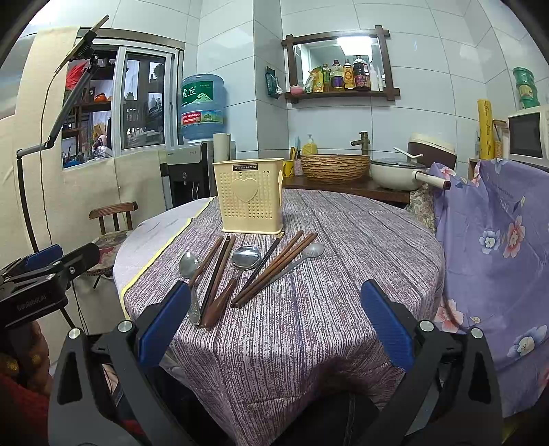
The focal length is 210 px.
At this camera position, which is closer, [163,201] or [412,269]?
[412,269]

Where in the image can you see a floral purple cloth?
(498, 240)

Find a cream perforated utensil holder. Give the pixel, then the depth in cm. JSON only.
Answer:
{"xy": [252, 197], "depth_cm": 42.1}

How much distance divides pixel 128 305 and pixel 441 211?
38.12 inches

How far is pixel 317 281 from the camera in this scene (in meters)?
0.276

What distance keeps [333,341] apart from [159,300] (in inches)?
8.58

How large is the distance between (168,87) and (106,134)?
0.488m

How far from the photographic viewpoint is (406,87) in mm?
921

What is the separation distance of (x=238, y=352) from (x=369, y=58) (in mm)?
1552

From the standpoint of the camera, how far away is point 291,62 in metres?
1.182

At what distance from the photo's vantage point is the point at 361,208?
60.0 cm

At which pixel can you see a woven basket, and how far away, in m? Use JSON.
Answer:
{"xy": [335, 166], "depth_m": 0.930}

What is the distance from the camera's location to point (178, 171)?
1.069 metres

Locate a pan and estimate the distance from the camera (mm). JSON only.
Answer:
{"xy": [395, 173], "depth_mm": 768}

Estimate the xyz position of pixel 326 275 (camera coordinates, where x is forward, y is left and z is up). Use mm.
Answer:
(288, -73, -76)

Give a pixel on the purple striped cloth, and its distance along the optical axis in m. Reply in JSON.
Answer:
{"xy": [326, 309], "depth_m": 0.221}

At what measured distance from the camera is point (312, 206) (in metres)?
0.643

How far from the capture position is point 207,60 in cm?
106.9

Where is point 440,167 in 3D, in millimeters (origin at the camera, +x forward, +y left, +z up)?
(713, -743, 244)

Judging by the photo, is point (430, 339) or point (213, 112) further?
point (213, 112)

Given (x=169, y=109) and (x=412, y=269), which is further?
(x=169, y=109)

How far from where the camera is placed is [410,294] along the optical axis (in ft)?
0.722
